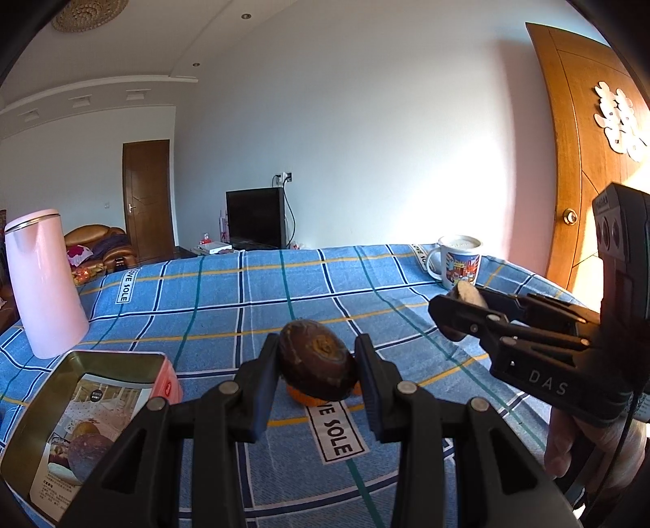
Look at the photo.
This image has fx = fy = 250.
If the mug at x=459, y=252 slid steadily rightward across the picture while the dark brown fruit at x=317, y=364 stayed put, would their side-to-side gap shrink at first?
No
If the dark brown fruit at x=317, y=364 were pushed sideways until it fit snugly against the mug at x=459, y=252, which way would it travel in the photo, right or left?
Right
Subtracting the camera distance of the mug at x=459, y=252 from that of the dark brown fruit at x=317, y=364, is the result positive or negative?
Negative
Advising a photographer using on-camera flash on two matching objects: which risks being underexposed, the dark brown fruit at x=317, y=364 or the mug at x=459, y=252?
The mug
